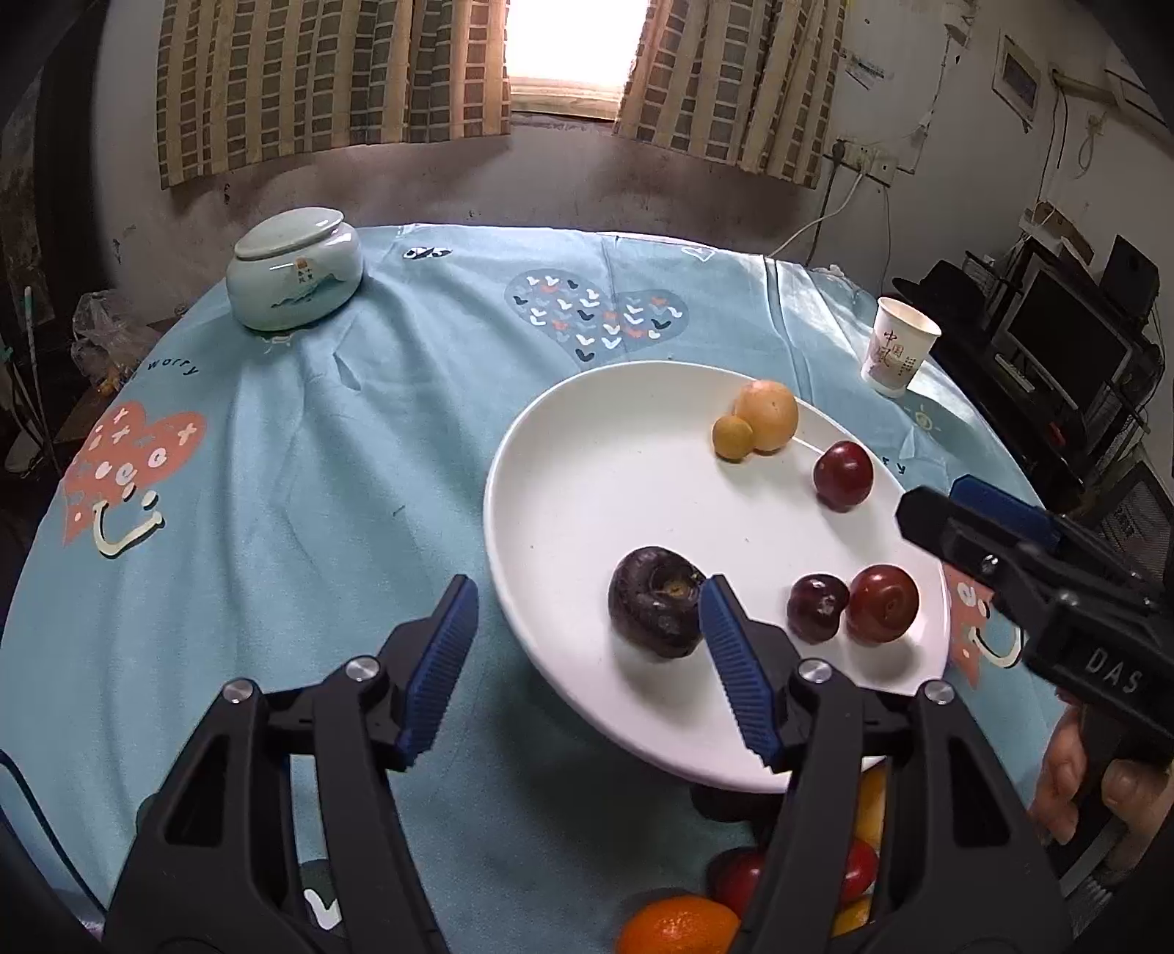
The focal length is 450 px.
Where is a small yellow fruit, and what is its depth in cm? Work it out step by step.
Location: (731, 432)
Edge pixels: (733, 415), (733, 461)
Apparent span = 461 - 415 = 46 px
True span ~ 2.8 cm
Distance = focal length * true span / apparent span = 450 * 2.8 / 46 = 27.4 cm
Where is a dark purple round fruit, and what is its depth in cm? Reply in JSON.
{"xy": [817, 601], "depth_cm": 18.2}
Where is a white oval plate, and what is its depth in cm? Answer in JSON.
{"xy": [609, 465], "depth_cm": 25.2}
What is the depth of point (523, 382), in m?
0.305
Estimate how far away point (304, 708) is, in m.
0.067
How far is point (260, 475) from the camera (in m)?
0.214
